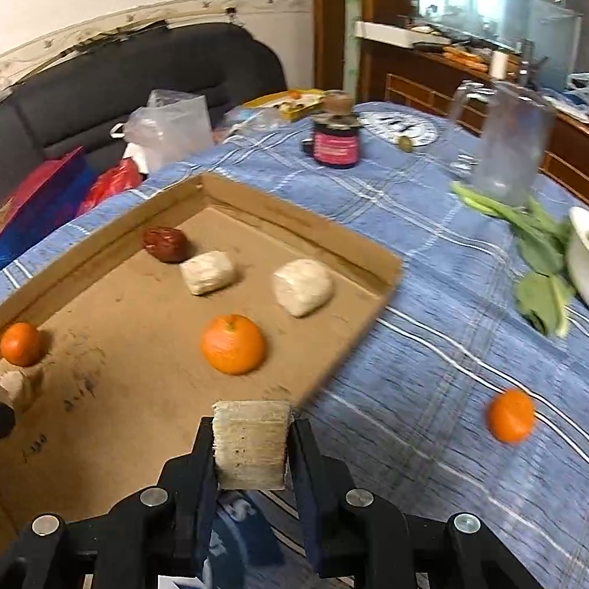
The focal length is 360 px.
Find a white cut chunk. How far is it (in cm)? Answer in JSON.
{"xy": [303, 286], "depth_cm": 22.3}
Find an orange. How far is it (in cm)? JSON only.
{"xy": [231, 341], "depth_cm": 20.1}
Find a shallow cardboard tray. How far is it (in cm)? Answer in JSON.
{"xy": [127, 389], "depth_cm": 21.5}
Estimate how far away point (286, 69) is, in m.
1.160
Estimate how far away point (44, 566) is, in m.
0.051
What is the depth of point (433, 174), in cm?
36.3
